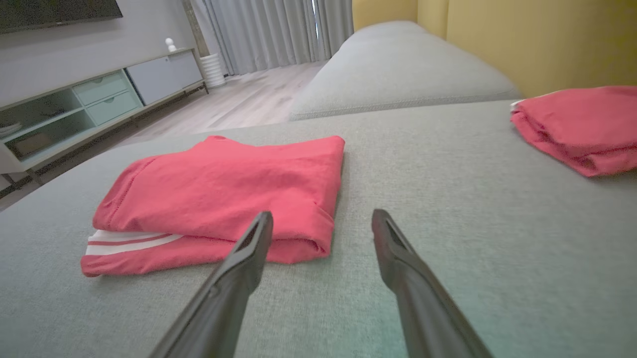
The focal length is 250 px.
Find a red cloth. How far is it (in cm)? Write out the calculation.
Position in the image: (193, 193)
Edges: (96, 210), (336, 194)
Span in the image = √((336 - 96)² + (210 - 194)²) = 241 px
Real span ≈ 21.0 cm
Distance = focal length × real span / span in the image = 250 × 21.0 / 241 = 21.8 cm
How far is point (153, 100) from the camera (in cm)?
215.7
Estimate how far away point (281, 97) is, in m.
2.12
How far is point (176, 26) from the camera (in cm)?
278.5
